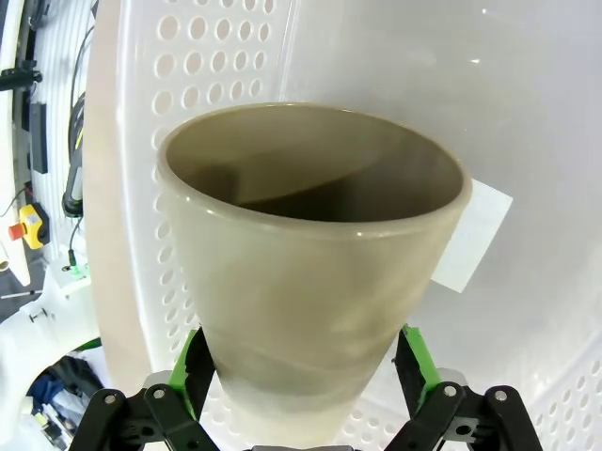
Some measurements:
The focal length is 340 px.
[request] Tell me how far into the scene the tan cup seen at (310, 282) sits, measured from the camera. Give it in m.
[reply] About 0.062 m
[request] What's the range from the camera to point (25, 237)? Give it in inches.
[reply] About 24.1 in
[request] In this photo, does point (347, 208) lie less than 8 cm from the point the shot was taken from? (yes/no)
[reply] No
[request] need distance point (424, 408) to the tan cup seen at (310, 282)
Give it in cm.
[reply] About 5.6 cm
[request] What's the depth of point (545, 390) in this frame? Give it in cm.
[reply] About 14.4 cm
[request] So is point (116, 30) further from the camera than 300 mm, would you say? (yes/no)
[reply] No
